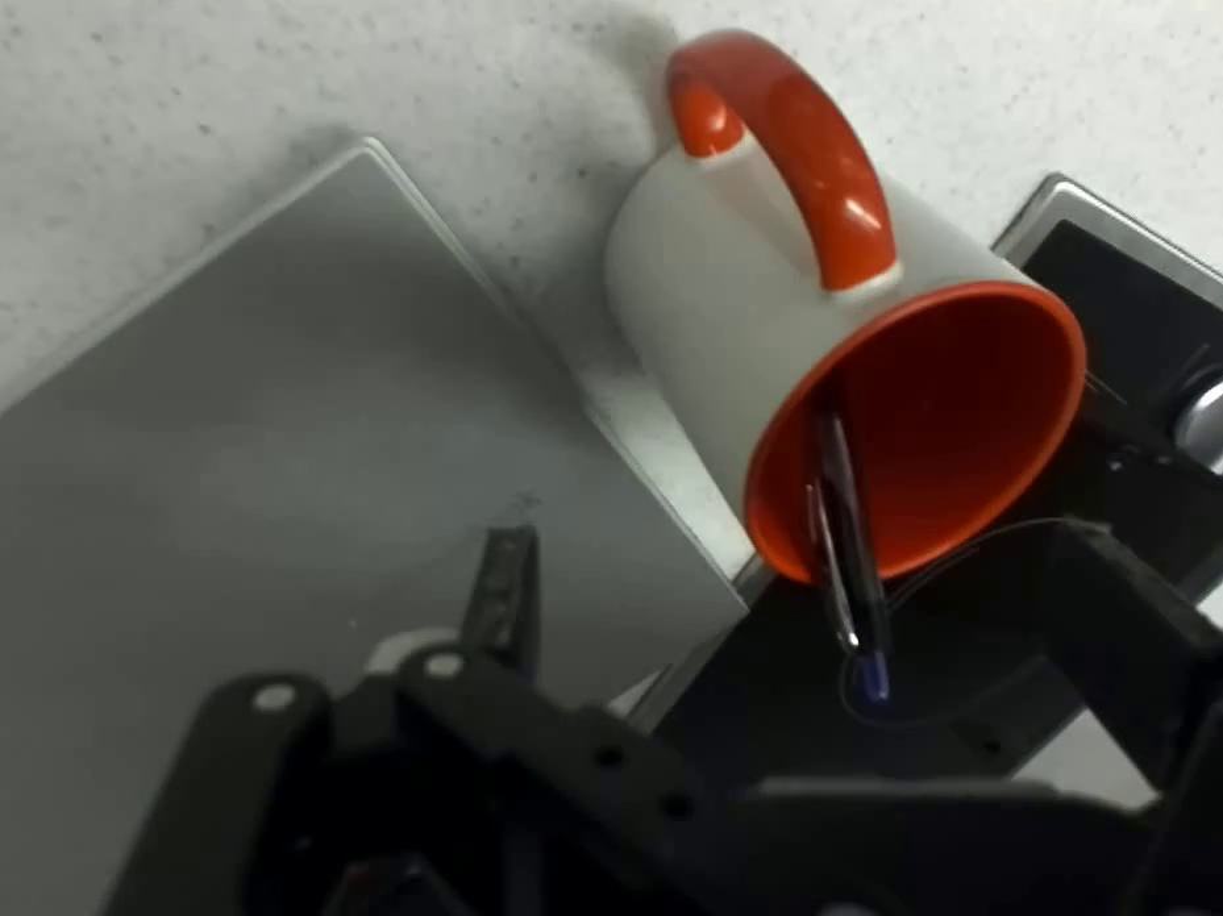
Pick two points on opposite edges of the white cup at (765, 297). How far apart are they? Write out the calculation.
Actual span ≈ 12.4 cm
Opposite edges: (637, 183), (1002, 509)
Span in pixels = √((1002 - 637)² + (509 - 183)²) = 489 px
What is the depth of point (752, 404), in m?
0.20
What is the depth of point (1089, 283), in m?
0.34
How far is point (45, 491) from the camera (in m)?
0.24
